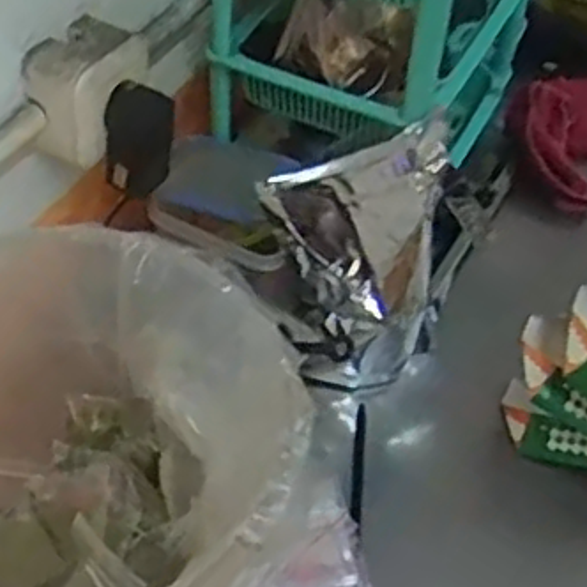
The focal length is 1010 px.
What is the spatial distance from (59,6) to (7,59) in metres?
0.060

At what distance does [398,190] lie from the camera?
79.2cm

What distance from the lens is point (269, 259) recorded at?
2.631 ft

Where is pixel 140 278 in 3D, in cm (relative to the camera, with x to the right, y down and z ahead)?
(-9.7, -1.0, 63.6)

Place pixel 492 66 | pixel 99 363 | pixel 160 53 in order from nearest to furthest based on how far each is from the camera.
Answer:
pixel 99 363
pixel 160 53
pixel 492 66

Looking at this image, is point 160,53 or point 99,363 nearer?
point 99,363

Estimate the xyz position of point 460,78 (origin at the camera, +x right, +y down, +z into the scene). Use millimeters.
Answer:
(160, -206, 971)

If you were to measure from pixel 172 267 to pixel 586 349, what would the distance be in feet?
1.012

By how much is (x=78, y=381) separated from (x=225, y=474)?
5.92 inches

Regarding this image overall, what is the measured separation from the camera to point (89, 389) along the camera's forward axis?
2.263ft

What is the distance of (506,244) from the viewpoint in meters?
1.063

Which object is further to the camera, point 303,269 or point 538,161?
point 538,161

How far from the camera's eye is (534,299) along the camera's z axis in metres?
1.082

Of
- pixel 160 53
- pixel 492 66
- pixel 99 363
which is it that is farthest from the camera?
pixel 492 66

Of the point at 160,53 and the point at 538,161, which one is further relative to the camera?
the point at 538,161

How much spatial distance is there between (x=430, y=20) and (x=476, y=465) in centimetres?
39.3

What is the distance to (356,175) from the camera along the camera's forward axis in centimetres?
77.6

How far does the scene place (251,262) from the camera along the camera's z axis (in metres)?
0.807

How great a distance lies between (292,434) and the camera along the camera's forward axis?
54.2 centimetres

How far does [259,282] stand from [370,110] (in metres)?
0.161

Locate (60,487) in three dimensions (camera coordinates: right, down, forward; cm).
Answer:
(-16.4, 13.6, 71.3)

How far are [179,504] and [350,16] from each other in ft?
1.335

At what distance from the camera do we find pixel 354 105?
2.577ft
